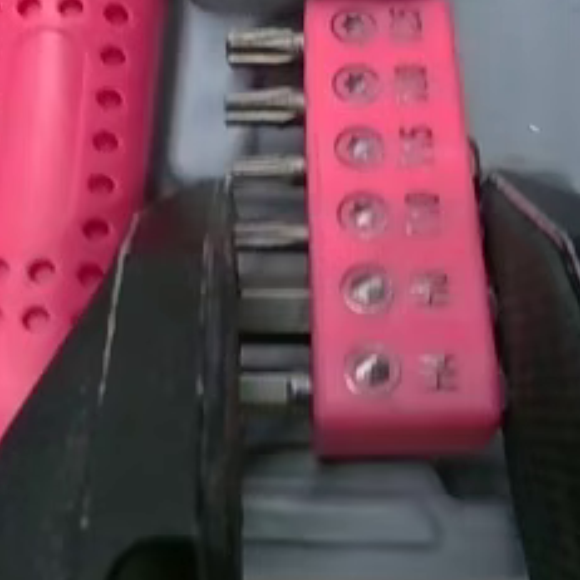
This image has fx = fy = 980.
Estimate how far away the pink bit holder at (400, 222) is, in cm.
9.2
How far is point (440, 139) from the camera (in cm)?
9.8
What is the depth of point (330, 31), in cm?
10.5
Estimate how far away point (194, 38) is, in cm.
11.4
